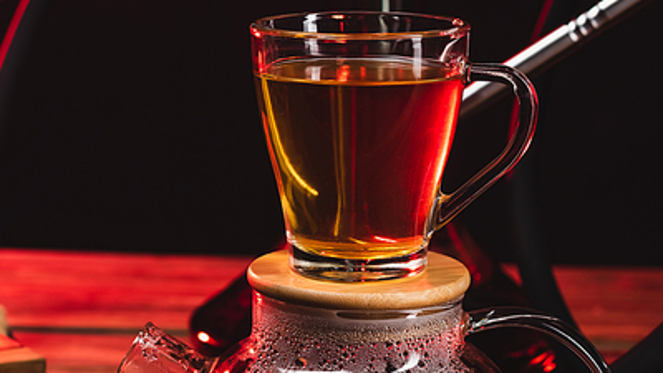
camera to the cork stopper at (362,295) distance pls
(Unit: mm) Estimated at 810 mm.
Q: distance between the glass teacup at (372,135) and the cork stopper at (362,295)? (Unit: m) About 0.063 m.
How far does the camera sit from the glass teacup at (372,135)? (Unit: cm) 82.6 cm, roughly.
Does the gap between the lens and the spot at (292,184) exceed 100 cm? no
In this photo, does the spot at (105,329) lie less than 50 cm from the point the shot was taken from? no
